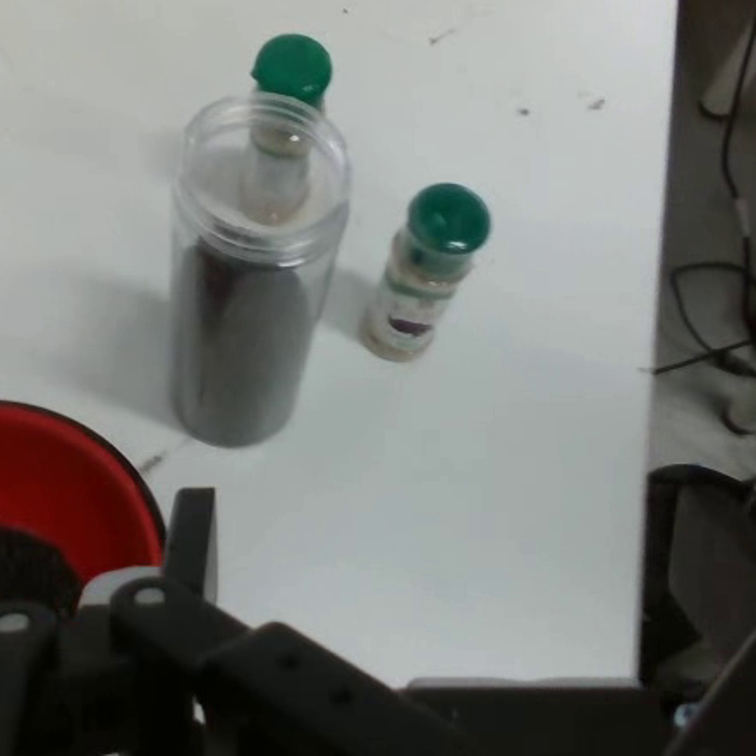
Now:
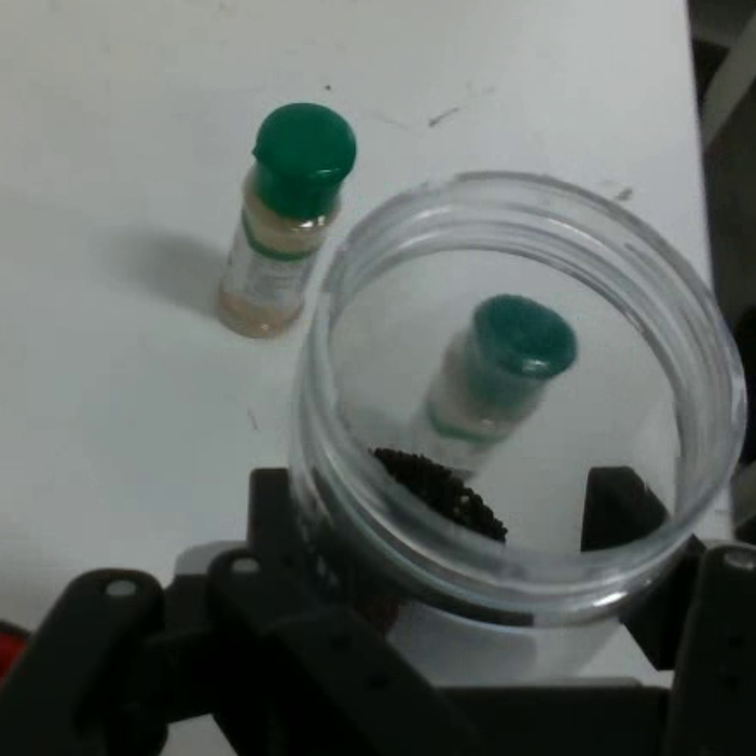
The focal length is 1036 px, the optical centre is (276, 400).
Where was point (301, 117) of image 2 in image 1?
[288, 47]
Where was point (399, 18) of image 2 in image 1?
out of view
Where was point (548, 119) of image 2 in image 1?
[537, 36]
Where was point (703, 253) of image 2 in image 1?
[660, 153]
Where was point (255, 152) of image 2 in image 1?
[253, 73]
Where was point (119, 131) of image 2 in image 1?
[168, 53]
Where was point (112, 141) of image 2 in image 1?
[162, 61]
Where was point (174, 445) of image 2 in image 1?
hidden
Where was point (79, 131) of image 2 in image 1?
[136, 53]
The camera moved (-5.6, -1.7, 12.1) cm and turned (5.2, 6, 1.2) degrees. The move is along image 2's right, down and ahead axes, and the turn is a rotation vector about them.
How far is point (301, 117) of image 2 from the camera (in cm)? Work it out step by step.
Same point in image 1: (288, 47)
Lens distortion: small
With the camera's turn undone = (288, 47) rotated by (-5.2, -6, -1.2) degrees = (174, 149)
Disparity in x = 174 - 301 = -127 px
Pixels from centre = 174 - 276 = -102 px
Depth = (focal length · move right - pixels from centre · move ahead) / disparity = (1036 · (-5.6) - (-102) · 12.1) / (-127) = (-5801.6 - (-1234.2)) / (-127) = -4567.4 / (-127) = 36.0 cm
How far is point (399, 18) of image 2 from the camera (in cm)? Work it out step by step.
Same point in image 1: out of view, so can't triangulate
Estimated depth ≈ 55.6 cm
